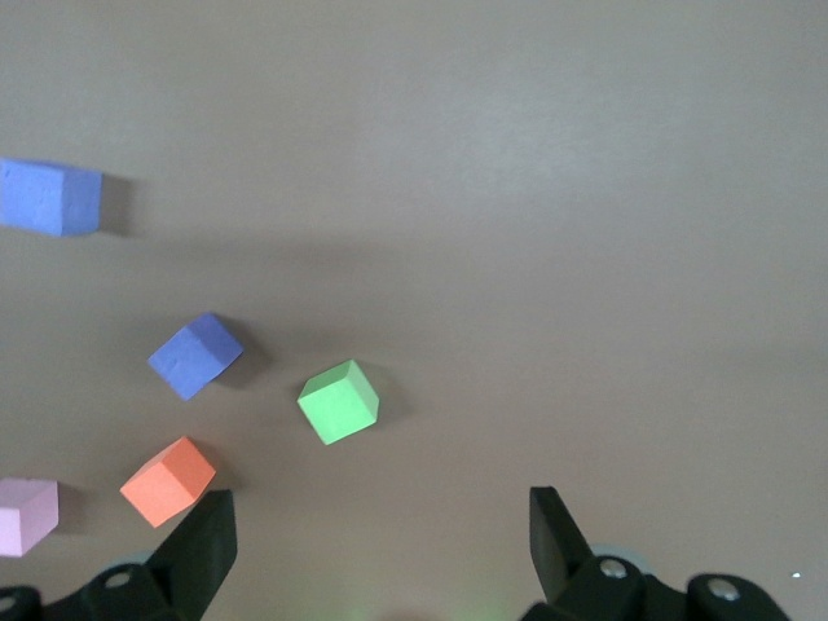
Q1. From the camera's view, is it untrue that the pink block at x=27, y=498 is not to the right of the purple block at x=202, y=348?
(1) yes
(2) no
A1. (2) no

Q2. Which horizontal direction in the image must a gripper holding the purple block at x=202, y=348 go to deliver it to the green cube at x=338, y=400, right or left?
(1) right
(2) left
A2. (1) right

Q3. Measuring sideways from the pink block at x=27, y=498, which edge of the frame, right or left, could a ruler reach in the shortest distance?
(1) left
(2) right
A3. (1) left

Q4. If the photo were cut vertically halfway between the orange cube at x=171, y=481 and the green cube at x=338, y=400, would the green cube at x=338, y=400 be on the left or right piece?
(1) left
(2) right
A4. (2) right

